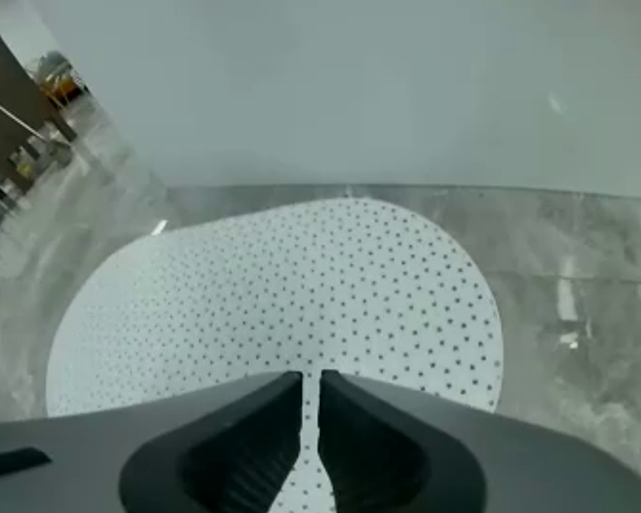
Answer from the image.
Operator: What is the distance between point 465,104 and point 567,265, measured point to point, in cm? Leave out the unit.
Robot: 20.7
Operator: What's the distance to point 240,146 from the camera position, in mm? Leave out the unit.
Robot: 404
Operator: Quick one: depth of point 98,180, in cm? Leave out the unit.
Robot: 75.6
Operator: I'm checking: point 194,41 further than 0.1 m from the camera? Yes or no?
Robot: yes
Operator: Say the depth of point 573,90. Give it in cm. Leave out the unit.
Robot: 20.1
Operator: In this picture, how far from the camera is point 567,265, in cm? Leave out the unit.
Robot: 26.3
